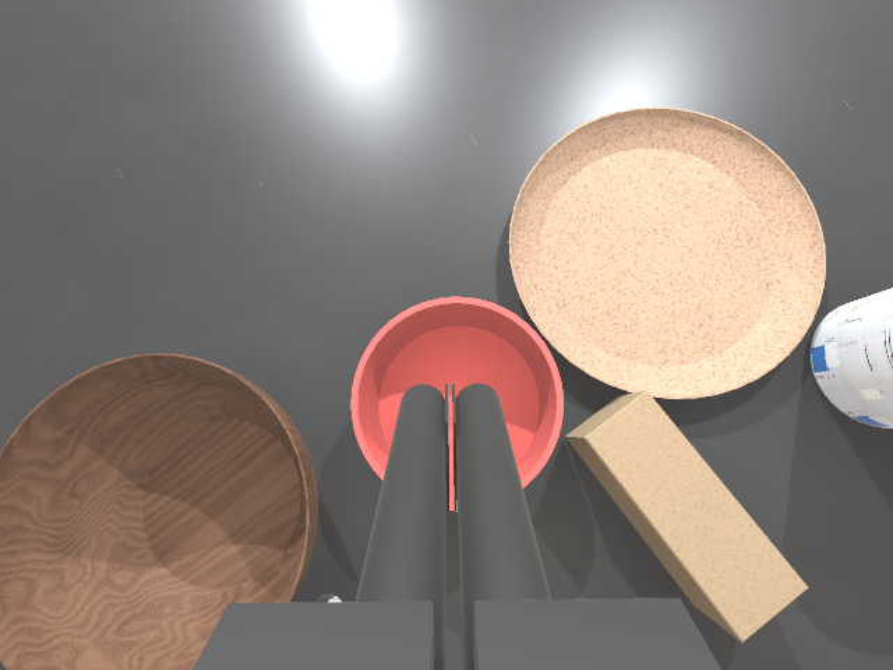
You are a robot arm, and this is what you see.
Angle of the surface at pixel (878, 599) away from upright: 90 deg
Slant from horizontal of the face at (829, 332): 90 deg
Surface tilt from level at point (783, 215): 30 deg
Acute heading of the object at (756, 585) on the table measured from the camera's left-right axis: 54 deg
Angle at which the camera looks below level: 78 deg
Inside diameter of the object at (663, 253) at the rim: 18.1 cm
